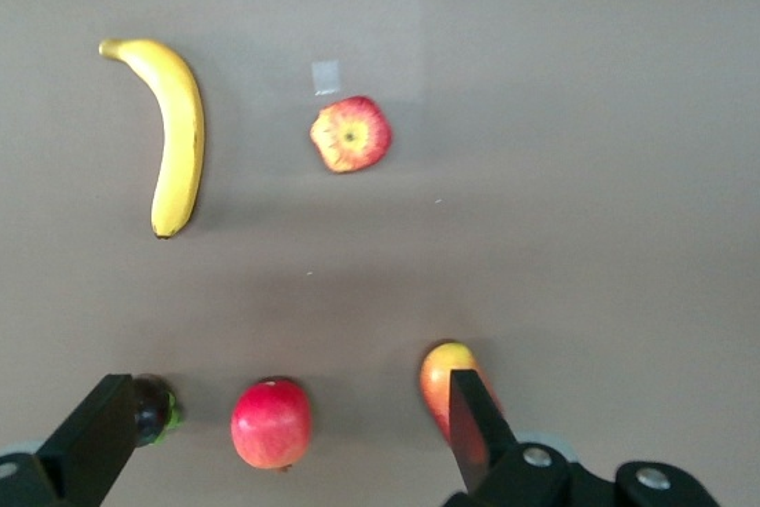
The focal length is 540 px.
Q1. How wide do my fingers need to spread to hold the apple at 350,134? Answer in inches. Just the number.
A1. 2.5

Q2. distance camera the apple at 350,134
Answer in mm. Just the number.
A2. 458

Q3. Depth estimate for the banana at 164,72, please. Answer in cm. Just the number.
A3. 47.9

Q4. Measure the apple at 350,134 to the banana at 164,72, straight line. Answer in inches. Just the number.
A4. 7.0

